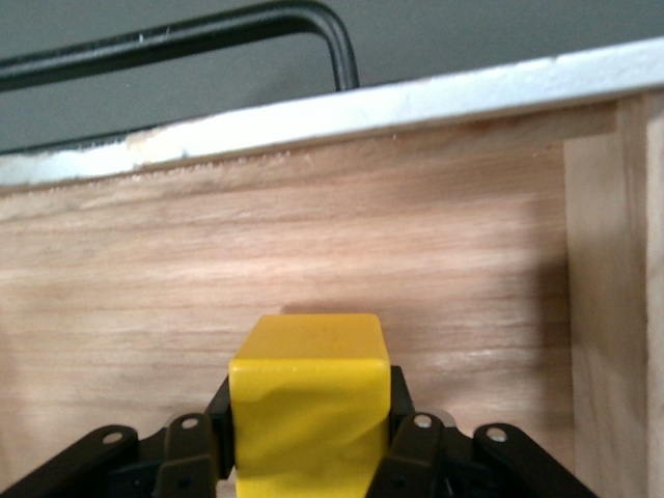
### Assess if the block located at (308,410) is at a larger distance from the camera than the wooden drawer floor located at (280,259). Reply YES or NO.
NO.

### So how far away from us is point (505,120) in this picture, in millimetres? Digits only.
142

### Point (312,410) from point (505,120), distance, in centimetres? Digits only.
11.7

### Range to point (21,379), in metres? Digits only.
0.203

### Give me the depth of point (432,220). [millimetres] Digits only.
166

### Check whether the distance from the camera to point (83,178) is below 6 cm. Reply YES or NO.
NO.

